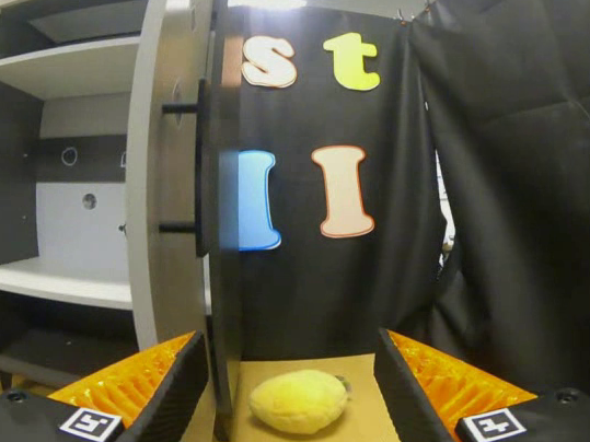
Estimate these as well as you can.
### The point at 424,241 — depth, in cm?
100.9 cm

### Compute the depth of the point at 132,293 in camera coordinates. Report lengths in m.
0.228 m

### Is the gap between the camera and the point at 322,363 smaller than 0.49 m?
no

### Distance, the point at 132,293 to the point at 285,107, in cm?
86.5 cm

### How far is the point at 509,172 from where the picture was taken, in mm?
702 mm

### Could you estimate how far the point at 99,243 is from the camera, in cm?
76.0 cm

